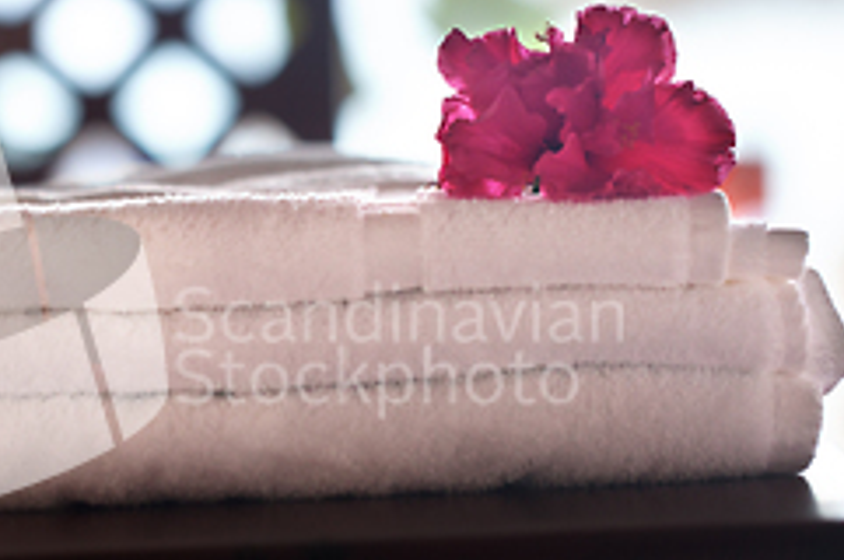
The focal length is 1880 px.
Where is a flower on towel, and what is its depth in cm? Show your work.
Location: (579, 113)
Opposite edges: (443, 106), (733, 127)
Apparent size = √((733 - 443)² + (127 - 106)²) = 291 px
True size ≈ 8.6 cm
Distance from the camera = focal length × true size / apparent size = 1880 × 8.6 / 291 = 55.6 cm
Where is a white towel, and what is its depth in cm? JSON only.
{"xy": [232, 337], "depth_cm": 53.1}
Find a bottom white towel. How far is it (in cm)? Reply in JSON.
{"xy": [211, 442], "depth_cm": 53.2}
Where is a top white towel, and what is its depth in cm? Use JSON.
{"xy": [229, 239], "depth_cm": 53.0}
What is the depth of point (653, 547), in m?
0.490
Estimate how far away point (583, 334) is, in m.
0.535
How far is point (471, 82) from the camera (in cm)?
57.5
